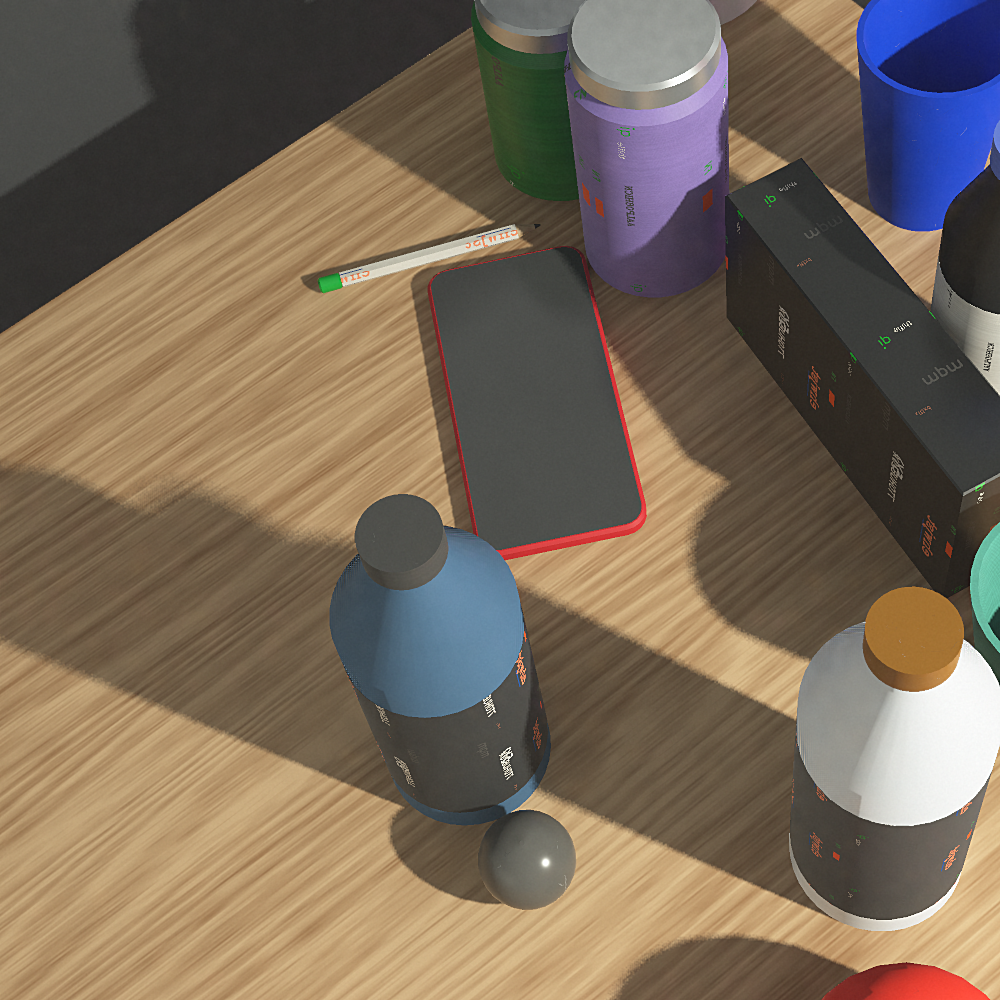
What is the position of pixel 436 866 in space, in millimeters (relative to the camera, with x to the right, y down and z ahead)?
(-26, 149, 771)

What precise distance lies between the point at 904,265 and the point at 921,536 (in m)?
0.163

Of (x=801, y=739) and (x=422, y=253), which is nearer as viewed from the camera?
(x=801, y=739)

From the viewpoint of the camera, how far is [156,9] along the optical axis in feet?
3.522

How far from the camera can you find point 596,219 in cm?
86.1

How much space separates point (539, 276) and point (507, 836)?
0.954 feet

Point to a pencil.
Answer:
[423,257]

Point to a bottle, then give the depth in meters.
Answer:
(891, 762), 0.611 meters

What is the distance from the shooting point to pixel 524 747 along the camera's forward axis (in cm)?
74.3

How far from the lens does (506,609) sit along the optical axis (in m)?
0.673

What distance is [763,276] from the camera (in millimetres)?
814

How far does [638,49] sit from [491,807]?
0.316 m

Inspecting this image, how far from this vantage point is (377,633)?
0.658 meters

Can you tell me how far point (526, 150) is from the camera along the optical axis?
2.951 ft

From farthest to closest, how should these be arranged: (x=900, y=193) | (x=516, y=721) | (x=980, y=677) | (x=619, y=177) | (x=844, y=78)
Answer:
1. (x=844, y=78)
2. (x=900, y=193)
3. (x=619, y=177)
4. (x=516, y=721)
5. (x=980, y=677)

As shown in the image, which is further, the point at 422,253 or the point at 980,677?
the point at 422,253

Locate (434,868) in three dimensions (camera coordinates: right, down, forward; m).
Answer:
(-0.027, 0.150, 0.771)

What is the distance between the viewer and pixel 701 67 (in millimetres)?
776

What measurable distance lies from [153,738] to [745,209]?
339mm
